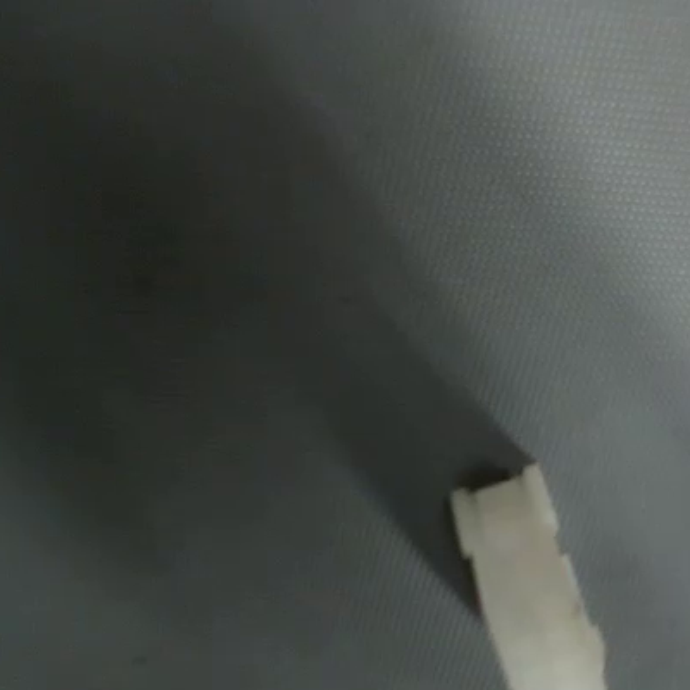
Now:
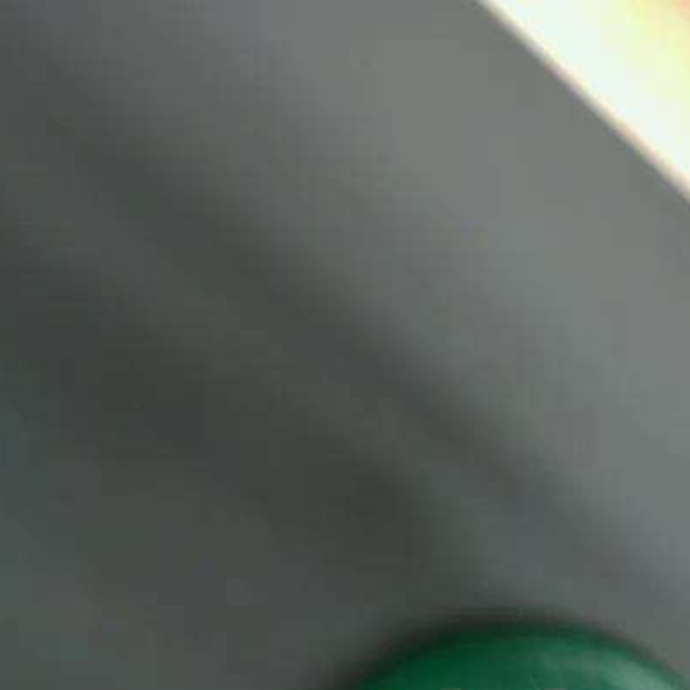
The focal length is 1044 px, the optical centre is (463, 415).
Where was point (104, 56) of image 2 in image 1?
out of view
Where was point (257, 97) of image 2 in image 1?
out of view
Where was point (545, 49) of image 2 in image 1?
out of view
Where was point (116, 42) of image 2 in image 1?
out of view
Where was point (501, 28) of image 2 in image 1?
out of view
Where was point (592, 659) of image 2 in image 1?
out of view
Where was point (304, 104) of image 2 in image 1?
out of view
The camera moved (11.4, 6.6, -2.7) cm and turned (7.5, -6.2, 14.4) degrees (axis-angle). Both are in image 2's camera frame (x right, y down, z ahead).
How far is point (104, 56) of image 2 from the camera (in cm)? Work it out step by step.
In image 1: out of view, so can't triangulate
Depth ≈ 15.8 cm
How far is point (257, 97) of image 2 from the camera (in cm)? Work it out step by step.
In image 1: out of view, so can't triangulate
Depth ≈ 16.1 cm
